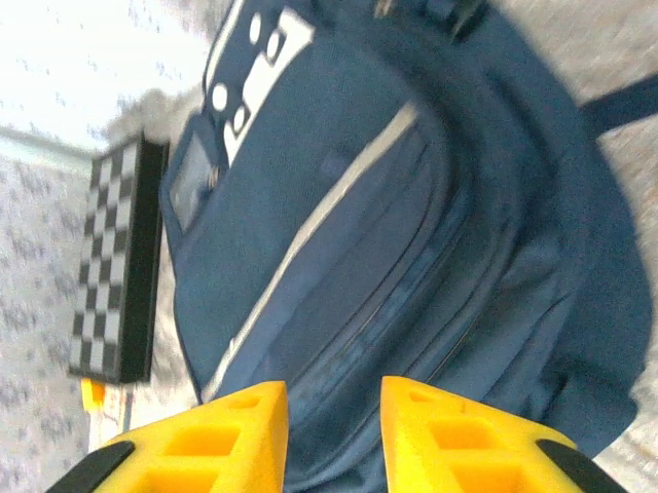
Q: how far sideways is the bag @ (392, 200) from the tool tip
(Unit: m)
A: right by 0.026
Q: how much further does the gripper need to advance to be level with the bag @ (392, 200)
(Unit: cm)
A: 9.4
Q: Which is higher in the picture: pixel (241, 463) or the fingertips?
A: the fingertips
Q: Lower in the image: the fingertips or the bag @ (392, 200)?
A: the fingertips
